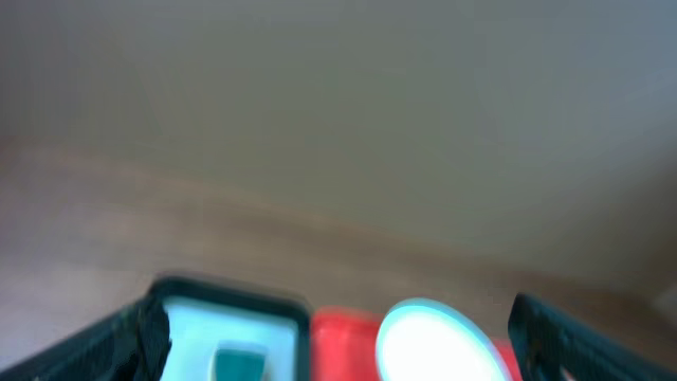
(1) Does the spot at pixel (541,228) or the spot at pixel (478,56) sit farther from the camera?
A) the spot at pixel (478,56)
B) the spot at pixel (541,228)
Solution: B
(2) Does the spot at pixel (355,52) or the spot at pixel (656,131) sit farther from the camera?
A) the spot at pixel (355,52)
B) the spot at pixel (656,131)
Solution: B
(3) Depth reading at the spot at pixel (469,122)?
A) 61.9cm
B) 31.3cm
Solution: A
(4) camera to the spot at pixel (387,267) distance pls
A) 98.1cm
B) 63.1cm
Solution: B
(5) Where along the depth axis is the spot at pixel (420,92), counting from the camera?
A) 37.1cm
B) 92.4cm
C) 58.6cm
Solution: C
(6) Estimate the real-world distance between the spot at pixel (387,267) and the spot at pixel (541,228).
A) 38.5cm
B) 81.7cm
Solution: A
(7) Kindly provide the distance between the spot at pixel (420,92) and the spot at pixel (469,122).
A) 11.1cm
B) 21.8cm
Solution: A
